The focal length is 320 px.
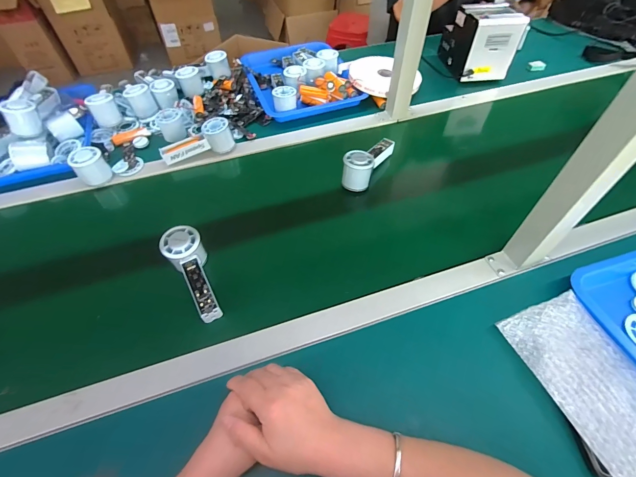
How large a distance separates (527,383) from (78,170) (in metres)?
0.814

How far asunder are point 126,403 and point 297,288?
0.297 m

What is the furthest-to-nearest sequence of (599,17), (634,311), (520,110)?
1. (599,17)
2. (520,110)
3. (634,311)

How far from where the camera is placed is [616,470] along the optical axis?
1.097ft

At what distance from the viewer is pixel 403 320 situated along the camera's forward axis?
18.20 inches

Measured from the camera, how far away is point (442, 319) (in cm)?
46.2

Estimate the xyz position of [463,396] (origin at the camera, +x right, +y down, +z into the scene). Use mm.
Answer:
(192, 209, 423)

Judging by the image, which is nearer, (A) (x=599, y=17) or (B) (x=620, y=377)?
(B) (x=620, y=377)

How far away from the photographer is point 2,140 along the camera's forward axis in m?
0.646

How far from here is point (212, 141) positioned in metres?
0.679

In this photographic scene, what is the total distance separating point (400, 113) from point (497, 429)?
64.0 cm

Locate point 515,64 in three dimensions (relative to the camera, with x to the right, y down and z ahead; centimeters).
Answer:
(55.5, -49.0, 90.2)

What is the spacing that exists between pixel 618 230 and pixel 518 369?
34.0cm

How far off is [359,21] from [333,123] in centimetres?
186.5

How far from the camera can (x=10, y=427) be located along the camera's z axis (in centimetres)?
38.4

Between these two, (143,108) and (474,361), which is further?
(143,108)

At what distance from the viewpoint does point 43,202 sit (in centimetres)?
64.9

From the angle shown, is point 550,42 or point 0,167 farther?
point 550,42

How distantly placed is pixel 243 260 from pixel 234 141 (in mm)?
293

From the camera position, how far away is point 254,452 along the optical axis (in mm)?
303

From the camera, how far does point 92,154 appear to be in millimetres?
617

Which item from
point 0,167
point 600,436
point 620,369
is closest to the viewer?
point 600,436

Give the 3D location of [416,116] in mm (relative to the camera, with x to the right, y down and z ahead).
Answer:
(240, -298, 781)
